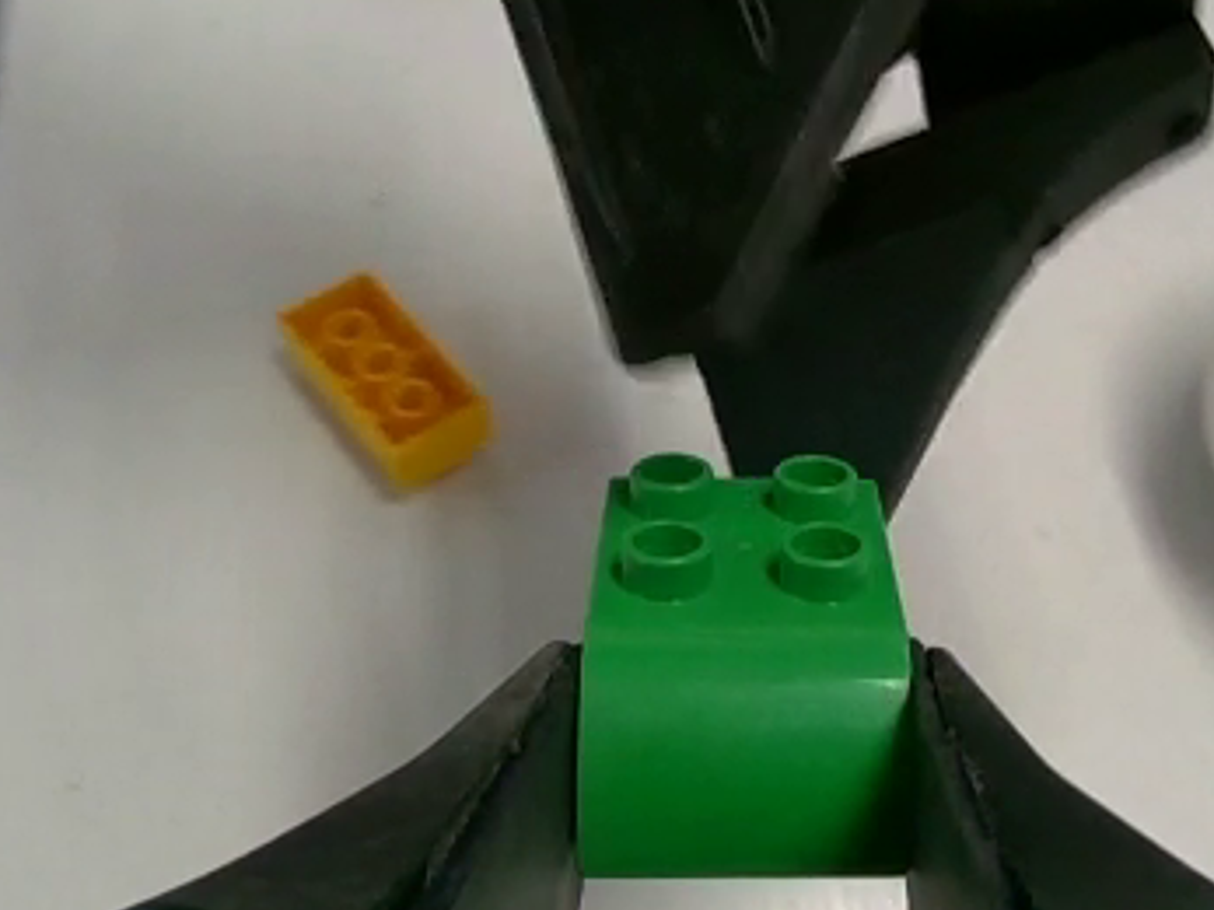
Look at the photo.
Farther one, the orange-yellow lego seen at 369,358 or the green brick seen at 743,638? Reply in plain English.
The orange-yellow lego, by depth.

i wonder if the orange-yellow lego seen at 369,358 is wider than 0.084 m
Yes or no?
No.

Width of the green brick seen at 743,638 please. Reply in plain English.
That'd be about 0.031 m.

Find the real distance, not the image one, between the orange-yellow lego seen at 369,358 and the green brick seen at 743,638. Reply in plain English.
The distance is about 0.292 m.

